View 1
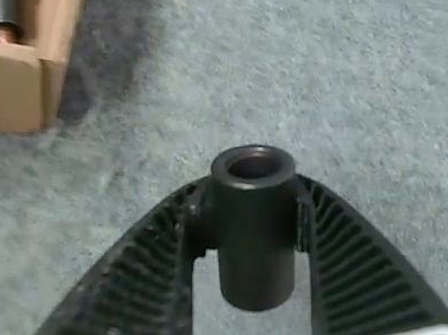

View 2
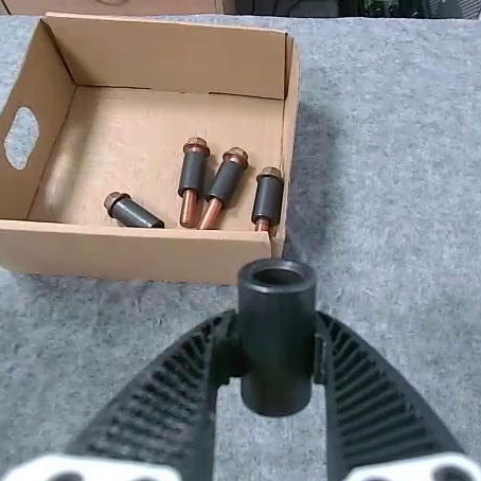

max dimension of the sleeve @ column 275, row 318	1.7 inches
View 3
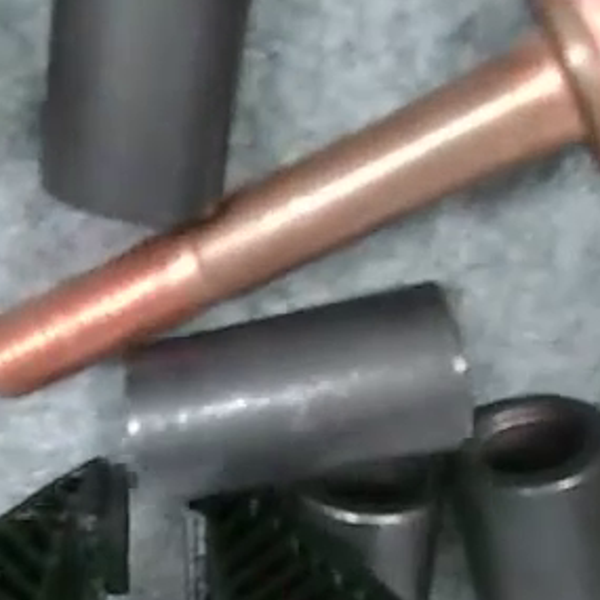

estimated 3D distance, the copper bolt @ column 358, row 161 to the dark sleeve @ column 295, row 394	0.9 inches
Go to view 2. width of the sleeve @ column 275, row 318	0.8 inches
